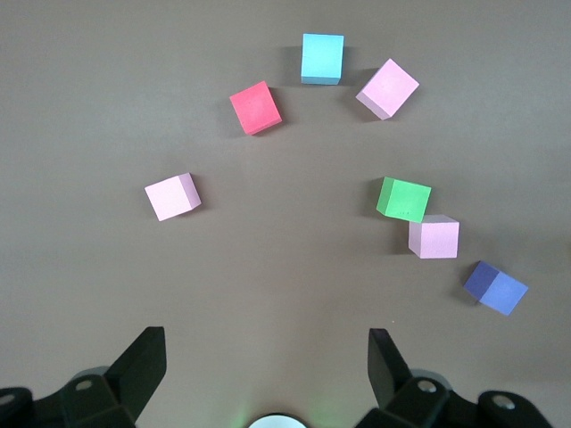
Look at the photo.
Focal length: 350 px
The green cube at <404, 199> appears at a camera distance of 55.3 centimeters.
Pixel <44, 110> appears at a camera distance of 60.2 centimeters.
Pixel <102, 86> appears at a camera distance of 59.1 centimeters.
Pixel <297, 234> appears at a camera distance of 63.2 centimeters.
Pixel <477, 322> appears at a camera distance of 65.5 centimeters.
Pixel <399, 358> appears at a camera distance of 12.5 centimeters.
